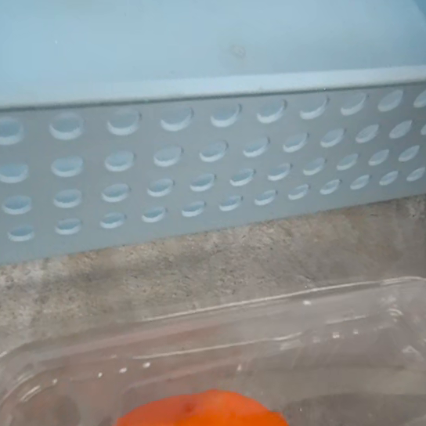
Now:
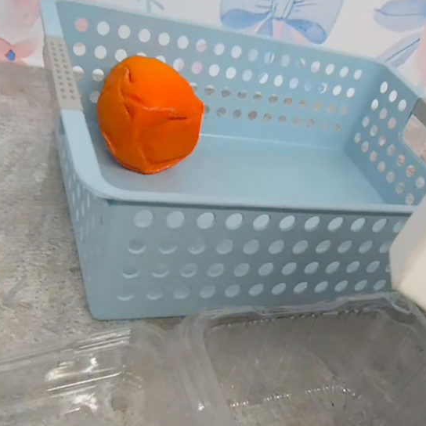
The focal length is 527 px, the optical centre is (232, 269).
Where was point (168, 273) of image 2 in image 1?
[82, 200]
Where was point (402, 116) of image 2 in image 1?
out of view
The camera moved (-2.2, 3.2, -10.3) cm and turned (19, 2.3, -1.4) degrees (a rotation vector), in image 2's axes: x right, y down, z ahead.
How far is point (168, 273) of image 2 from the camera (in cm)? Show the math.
Same point in image 1: (82, 200)
Lens distortion: small, but non-square pixels can throw off triangulation
Depth ~ 26.6 cm
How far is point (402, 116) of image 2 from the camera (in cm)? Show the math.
Same point in image 1: out of view, so can't triangulate
Depth ~ 44.9 cm
